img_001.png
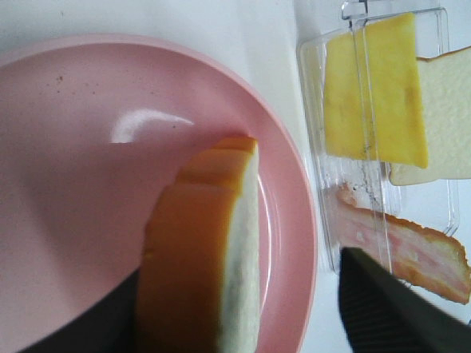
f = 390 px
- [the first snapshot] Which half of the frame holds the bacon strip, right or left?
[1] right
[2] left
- [1] right
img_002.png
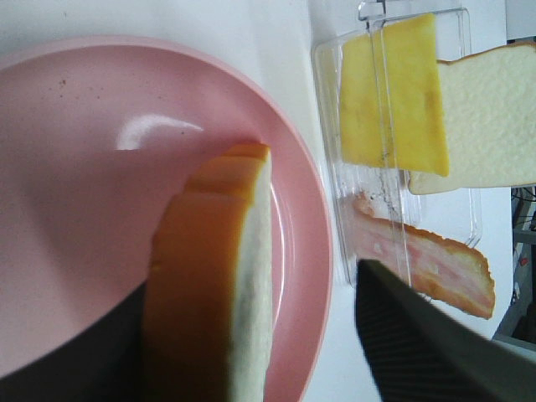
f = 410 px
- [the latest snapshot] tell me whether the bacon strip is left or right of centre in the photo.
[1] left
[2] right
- [2] right
